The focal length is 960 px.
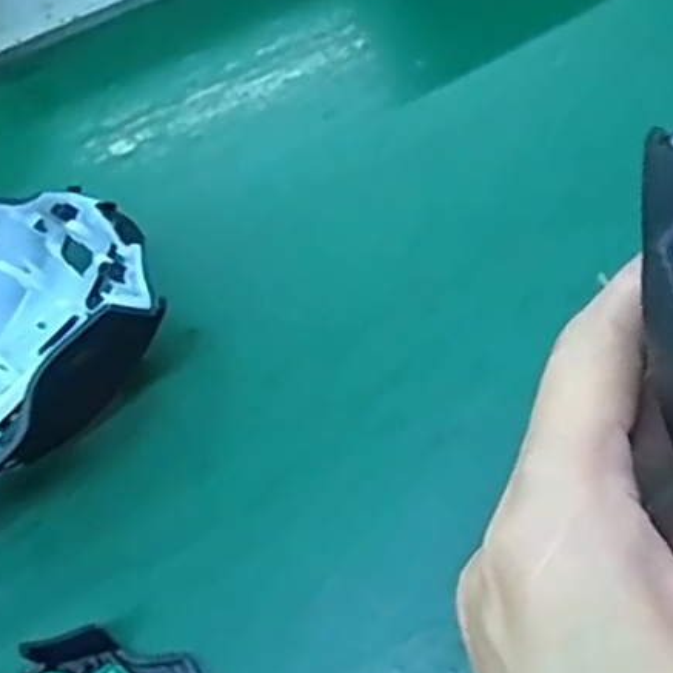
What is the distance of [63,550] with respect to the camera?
0.321 metres

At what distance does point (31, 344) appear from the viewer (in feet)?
1.111

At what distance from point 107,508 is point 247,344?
6.8 centimetres

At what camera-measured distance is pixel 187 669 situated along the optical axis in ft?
0.984

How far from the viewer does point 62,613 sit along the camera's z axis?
1.014 feet

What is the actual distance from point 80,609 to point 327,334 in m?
0.112

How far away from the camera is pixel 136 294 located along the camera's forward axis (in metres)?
0.304

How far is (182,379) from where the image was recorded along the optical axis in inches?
13.37

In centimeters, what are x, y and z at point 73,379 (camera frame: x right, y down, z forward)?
(-7.8, 1.2, 30.7)

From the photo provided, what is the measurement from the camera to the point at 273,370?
33.6 cm

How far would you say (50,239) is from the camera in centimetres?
32.7

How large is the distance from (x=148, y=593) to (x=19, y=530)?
4.8cm

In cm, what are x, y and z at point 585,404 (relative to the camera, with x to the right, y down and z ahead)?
(4.2, 1.1, 15.8)

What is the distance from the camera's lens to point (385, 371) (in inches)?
13.03

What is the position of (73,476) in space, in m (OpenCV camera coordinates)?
(-0.084, 0.044, 0.333)
